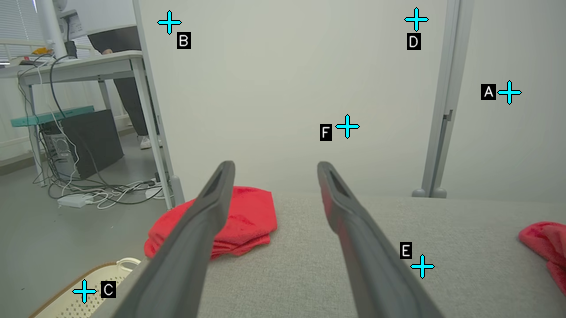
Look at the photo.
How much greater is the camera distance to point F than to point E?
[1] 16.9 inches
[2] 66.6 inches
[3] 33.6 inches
[1]

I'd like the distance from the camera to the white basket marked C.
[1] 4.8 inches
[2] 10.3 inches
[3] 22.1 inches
[3]

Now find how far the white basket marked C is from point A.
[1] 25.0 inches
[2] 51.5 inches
[2]

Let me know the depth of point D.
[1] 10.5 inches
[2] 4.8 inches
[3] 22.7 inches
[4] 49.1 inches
[3]

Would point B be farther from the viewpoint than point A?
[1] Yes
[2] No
[1]

